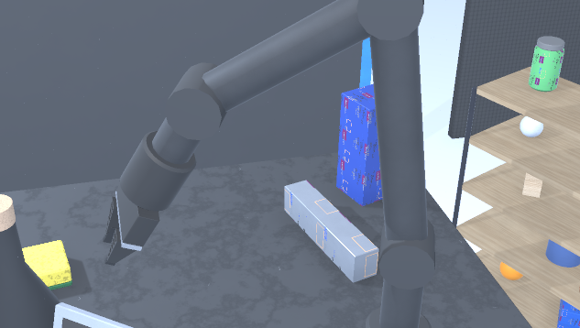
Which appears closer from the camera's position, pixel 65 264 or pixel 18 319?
pixel 18 319

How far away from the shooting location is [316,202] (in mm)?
1088

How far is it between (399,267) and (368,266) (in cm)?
19.6

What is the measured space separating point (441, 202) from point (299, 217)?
174.1 cm

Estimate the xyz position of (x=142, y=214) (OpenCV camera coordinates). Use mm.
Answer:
(-157, 54, 824)

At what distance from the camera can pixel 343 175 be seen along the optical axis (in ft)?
3.87

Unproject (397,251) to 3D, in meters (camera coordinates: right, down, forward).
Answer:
(0.110, 0.090, 0.804)

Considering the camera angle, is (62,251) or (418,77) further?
(62,251)

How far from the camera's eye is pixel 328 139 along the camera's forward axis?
1.53 meters

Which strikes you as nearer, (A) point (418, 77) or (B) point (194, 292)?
(A) point (418, 77)

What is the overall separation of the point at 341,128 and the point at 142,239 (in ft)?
1.34

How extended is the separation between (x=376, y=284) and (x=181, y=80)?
39.9 centimetres

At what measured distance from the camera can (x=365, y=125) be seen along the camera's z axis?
1095mm

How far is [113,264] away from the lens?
2.930ft

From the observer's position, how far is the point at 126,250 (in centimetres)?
86.8

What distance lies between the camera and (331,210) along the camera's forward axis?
42.26 inches

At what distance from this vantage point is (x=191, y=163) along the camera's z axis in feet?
2.70
